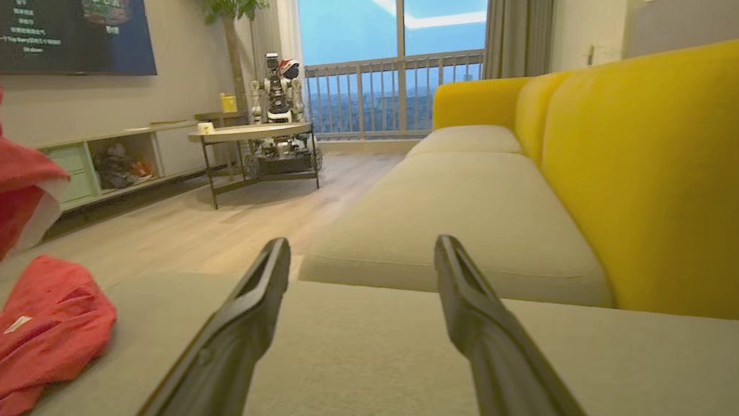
Does the gap between the lens and the spot at pixel (19, 29) exceed 1.5 metres?
Answer:
Yes
I'm trying to tell which is farther from the camera, the yellow backrest at (680, 164) or the spot at pixel (379, 79).
Answer:
spot at pixel (379, 79)
What is the distance between the camera and the spot at pixel (219, 154) in metres? Number only.
Answer:
3.14
Between the spot at pixel (379, 79) and the spot at pixel (373, 331), how far is it in metres? Number only.
Answer:
3.98
Check whether the distance from the camera to the spot at pixel (373, 331) is below 0.18 metres.
Answer:
No
In this picture, how far from the camera is the spot at pixel (208, 43) in metres? Number only.
Answer:
3.35
Give me the range from the camera to the spot at pixel (303, 7). Give it in metres. Number only.
Answer:
4.10
Please tell me the depth of the spot at pixel (306, 30) as seen from the camera. Give it in metres. Number only.
Answer:
4.16
